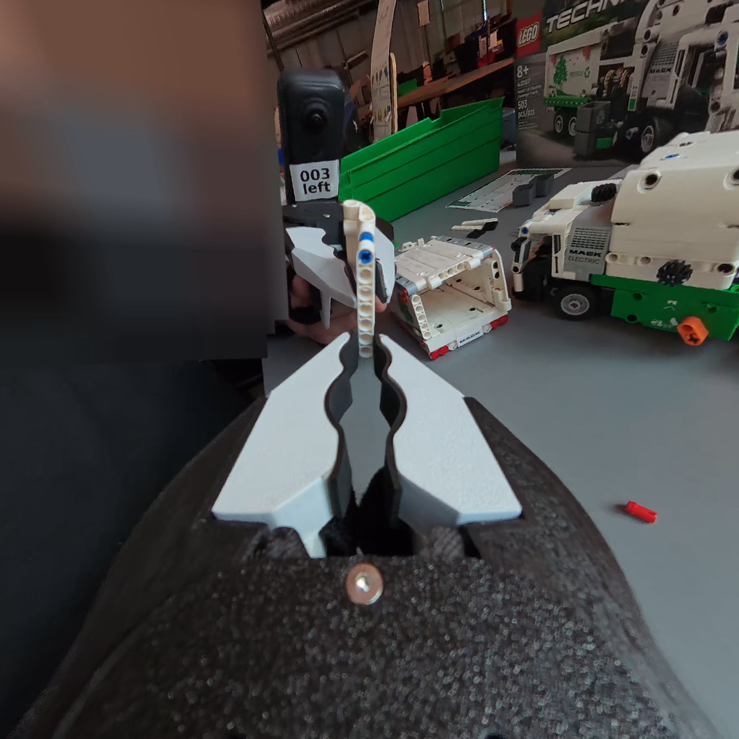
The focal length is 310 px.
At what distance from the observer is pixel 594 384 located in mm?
193

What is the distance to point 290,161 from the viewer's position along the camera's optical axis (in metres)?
0.235

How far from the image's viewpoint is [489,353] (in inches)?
9.60

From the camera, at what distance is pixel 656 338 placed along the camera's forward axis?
20.1 cm

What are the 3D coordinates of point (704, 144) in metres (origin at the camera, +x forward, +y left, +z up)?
(0.161, -0.173, 0.116)

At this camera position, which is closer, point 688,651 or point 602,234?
point 688,651

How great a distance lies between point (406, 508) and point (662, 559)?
0.131 m

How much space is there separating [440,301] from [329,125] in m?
0.166

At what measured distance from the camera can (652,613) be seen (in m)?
0.116

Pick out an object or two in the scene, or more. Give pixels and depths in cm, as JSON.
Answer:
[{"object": "white perforated beam", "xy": [366, 291], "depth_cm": 13.4}]

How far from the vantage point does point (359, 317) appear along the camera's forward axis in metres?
0.140

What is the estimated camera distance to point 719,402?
16.1 cm

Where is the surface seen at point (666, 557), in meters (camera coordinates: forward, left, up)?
(0.126, -0.121, -0.076)

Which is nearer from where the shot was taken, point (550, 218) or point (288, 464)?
point (288, 464)

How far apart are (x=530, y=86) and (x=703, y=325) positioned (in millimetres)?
477

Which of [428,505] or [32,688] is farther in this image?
[32,688]

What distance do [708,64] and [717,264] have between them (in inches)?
12.63

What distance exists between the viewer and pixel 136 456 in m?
0.229
